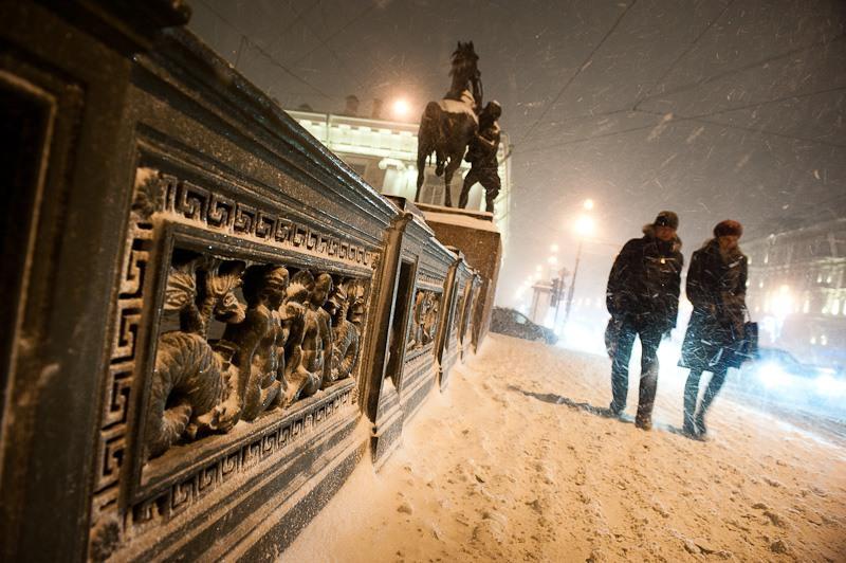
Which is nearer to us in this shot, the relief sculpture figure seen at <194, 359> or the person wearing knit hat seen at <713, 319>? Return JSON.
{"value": "relief sculpture figure"}

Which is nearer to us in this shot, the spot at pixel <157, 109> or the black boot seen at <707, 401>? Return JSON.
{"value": "spot at pixel <157, 109>"}

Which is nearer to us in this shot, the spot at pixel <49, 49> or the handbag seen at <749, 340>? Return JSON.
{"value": "spot at pixel <49, 49>"}

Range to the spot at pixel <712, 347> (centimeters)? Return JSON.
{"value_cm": 335.7}

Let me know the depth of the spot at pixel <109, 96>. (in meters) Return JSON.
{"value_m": 0.980}

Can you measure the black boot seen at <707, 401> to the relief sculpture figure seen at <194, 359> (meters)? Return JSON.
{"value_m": 3.553}

